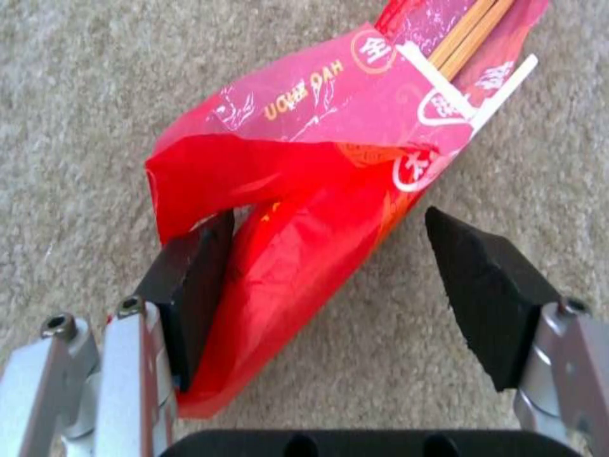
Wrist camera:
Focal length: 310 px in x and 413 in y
Compare pixel (x=533, y=315) with pixel (x=130, y=223): which one is closer to the camera?
(A) pixel (x=533, y=315) (B) pixel (x=130, y=223)
=> A
Pixel (x=177, y=107) and pixel (x=221, y=266): which is further from the camera?
(A) pixel (x=177, y=107) (B) pixel (x=221, y=266)
=> A
What's the distance from my viewpoint to pixel (x=378, y=230)?
(A) 245 millimeters (B) 112 millimeters (C) 537 millimeters (D) 51 millimeters
=> B
How far would I have to move to get from pixel (x=378, y=230) to pixel (x=221, y=266) in a straight line?
(A) 60 millimeters (B) 119 millimeters (C) 42 millimeters (D) 85 millimeters
=> A
